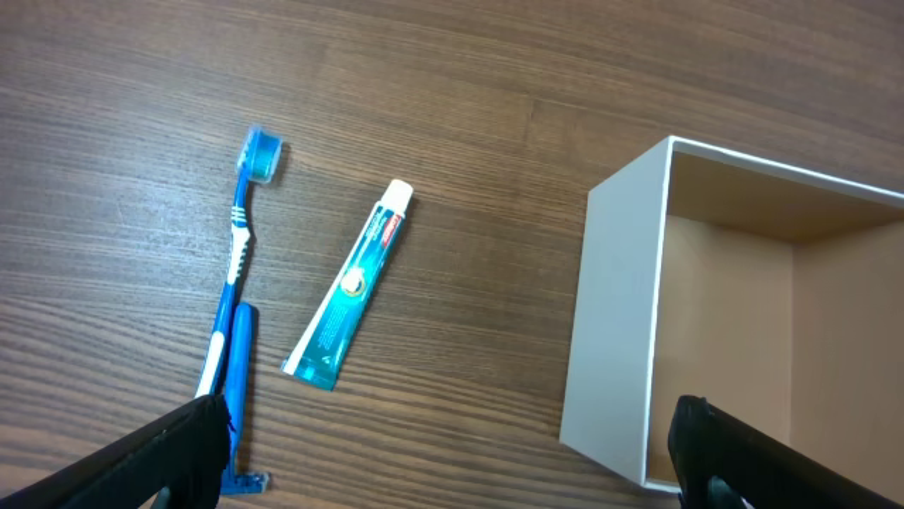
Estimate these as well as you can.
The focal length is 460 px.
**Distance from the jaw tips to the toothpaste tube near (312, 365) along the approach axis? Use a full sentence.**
The forward distance from the fingertips along the gripper's pointing direction to the toothpaste tube near (312, 365) is 16.0 cm.

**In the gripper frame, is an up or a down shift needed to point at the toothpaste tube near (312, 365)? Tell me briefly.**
It's down in the gripper's frame.

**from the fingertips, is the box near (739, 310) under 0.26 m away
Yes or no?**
no

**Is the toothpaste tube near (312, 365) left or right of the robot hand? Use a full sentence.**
The lateral correction needed for the toothpaste tube near (312, 365) is to the left.

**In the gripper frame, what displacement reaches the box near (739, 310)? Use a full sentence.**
Move the gripper 22.3 cm to the right, 12.1 cm down and 22.9 cm forward.

